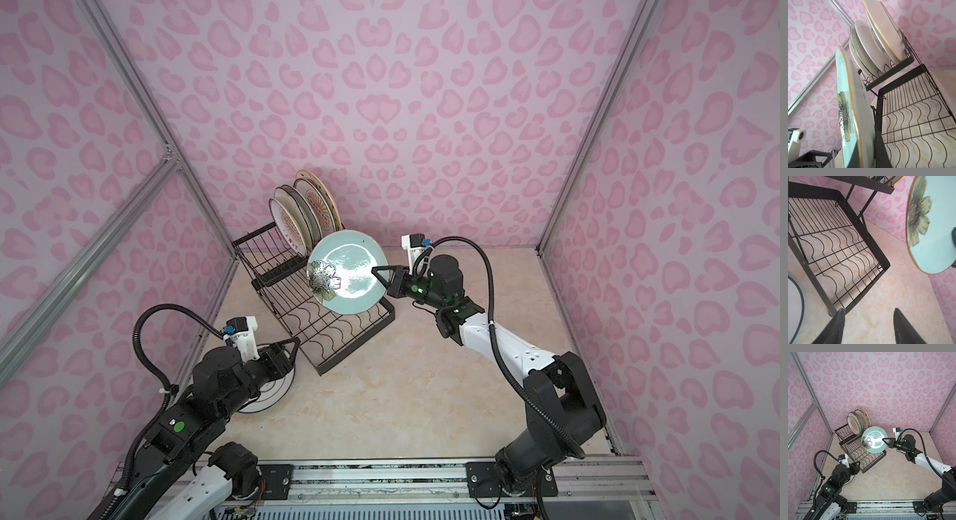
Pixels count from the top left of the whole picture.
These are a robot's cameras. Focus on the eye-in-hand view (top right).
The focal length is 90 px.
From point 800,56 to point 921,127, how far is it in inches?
28.00

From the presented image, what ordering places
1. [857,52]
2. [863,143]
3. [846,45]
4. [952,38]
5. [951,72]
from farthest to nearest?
[846,45]
[951,72]
[952,38]
[857,52]
[863,143]

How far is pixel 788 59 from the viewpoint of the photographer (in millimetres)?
529

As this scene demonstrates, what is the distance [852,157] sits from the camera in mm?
61

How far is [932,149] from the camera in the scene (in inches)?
11.04

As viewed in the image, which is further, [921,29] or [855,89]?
[921,29]

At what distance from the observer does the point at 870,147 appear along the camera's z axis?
7.2cm

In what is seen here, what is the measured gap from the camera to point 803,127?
591 millimetres

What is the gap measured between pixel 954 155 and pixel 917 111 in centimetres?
15.4

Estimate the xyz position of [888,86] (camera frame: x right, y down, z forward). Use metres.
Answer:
(0.097, 0.018, 0.572)

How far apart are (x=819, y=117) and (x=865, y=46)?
603mm

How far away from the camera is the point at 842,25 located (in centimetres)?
64.0

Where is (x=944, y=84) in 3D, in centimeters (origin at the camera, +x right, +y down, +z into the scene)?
(29.6, 0.2, 39.8)

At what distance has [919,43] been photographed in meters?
0.46

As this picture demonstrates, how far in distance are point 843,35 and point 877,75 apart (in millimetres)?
510

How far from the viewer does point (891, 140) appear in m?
0.38
